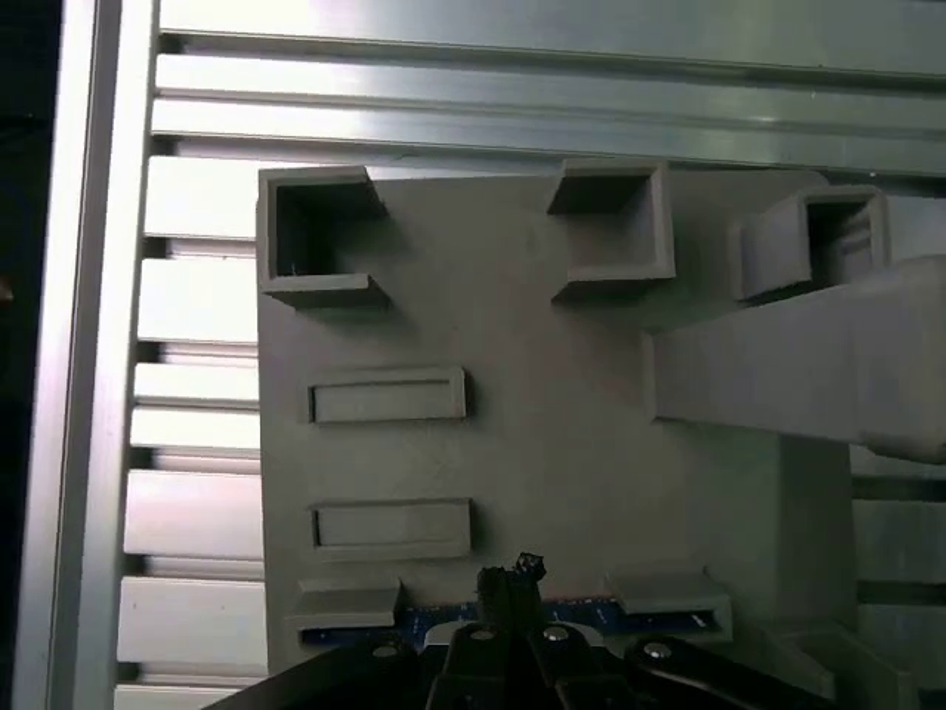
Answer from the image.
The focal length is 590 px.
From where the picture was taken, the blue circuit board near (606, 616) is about 19.5cm away.
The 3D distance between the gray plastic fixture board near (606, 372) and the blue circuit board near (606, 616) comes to 8.4cm.
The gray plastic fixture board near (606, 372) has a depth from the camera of 21.5cm.
